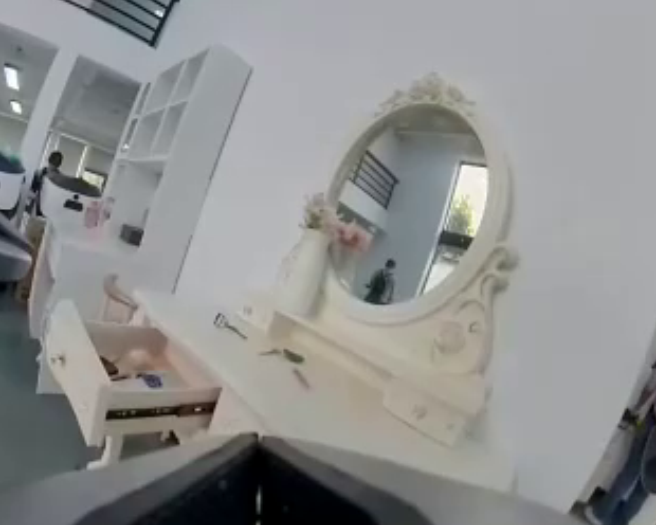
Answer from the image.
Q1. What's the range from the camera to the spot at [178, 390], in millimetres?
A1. roughly 503 mm

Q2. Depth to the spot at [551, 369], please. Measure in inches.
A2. roughly 23.7 in

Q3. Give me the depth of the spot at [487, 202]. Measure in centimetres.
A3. roughly 74.1 cm

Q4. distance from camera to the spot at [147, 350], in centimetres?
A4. roughly 72.1 cm

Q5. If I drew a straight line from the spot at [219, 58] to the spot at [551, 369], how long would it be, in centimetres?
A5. roughly 176.3 cm

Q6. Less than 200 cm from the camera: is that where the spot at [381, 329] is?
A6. yep

